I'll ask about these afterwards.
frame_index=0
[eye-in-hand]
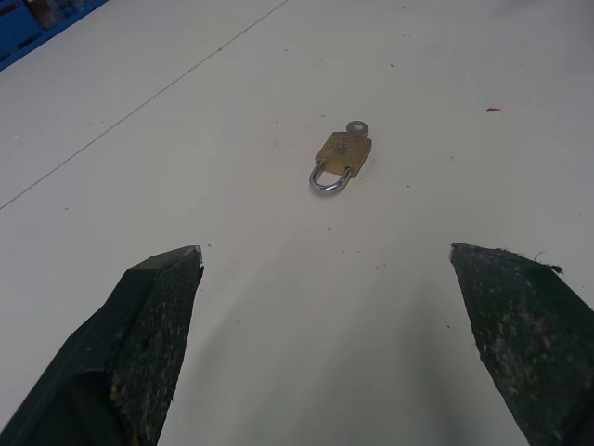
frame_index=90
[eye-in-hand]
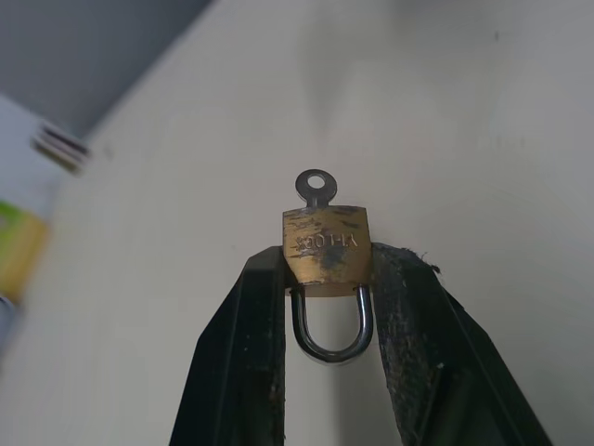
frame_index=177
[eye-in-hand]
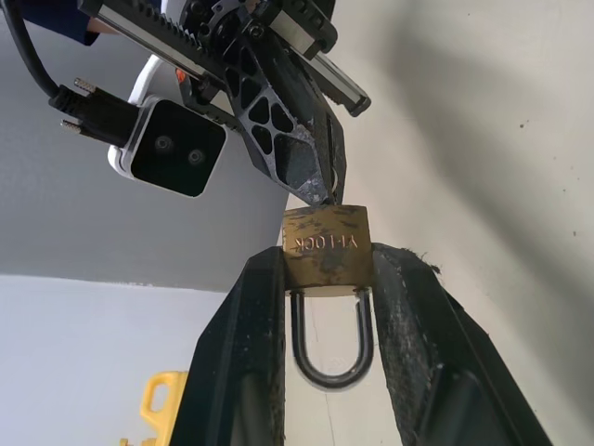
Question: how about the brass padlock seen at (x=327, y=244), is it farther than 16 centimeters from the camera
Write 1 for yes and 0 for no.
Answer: 0

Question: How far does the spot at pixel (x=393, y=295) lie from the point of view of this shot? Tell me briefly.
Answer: 8.0 centimeters or so.

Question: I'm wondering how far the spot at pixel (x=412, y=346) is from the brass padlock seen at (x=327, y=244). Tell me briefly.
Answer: About 3.6 centimeters apart.

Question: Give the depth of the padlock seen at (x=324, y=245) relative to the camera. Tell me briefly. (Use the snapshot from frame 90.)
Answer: It's about 9.2 centimeters away.

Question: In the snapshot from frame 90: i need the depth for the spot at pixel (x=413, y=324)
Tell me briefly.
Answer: It's 6.6 centimeters away.

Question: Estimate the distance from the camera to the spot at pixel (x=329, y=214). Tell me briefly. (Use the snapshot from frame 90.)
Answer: I'd say 9.6 centimeters.

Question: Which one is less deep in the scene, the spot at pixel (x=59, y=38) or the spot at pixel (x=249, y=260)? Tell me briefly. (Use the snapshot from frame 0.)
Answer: The nearer one is the spot at pixel (x=249, y=260).

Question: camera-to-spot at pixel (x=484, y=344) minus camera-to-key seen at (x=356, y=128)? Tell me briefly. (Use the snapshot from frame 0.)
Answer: -12.2 centimeters, approximately.

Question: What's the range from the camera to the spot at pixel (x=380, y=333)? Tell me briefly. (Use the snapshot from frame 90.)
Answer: About 8.8 centimeters from the camera.

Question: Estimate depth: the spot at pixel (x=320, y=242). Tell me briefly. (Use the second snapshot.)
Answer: Depth: 9.2 centimeters.

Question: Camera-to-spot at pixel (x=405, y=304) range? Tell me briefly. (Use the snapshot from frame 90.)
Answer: Somewhere near 7.1 centimeters.

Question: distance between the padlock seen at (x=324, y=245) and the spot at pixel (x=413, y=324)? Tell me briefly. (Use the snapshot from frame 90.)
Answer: Around 3.2 centimeters, point to point.

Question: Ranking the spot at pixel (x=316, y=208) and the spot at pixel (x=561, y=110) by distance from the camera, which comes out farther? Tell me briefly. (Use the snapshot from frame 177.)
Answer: the spot at pixel (x=561, y=110)

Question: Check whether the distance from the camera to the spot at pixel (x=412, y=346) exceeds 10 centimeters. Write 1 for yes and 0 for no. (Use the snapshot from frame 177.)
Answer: 0

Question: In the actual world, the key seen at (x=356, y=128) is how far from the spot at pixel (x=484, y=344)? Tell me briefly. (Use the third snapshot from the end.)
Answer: Somewhere around 14.7 centimeters.

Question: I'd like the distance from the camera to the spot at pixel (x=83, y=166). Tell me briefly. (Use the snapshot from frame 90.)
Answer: Approximately 59.5 centimeters.

